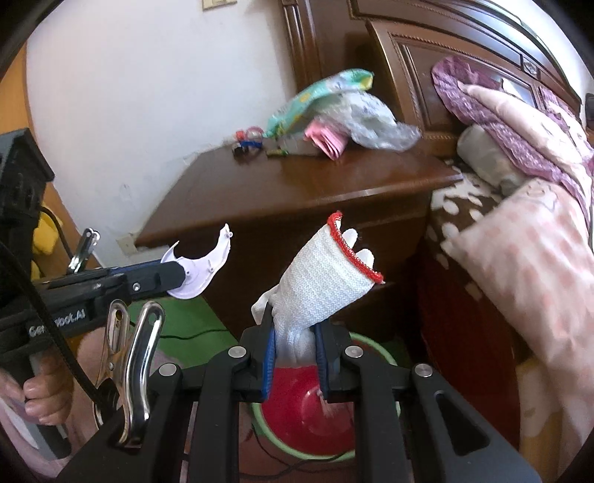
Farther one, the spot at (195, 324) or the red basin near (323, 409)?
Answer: The spot at (195, 324) sits farther back.
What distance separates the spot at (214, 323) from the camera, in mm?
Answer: Estimated at 747 millimetres.
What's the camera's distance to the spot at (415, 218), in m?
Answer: Approximately 0.312 metres.
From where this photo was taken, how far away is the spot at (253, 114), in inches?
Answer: It's about 20.0 inches away.
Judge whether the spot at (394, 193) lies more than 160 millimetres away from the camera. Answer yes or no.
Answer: Yes.
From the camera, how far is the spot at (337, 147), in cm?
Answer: The depth is 31.3 centimetres.
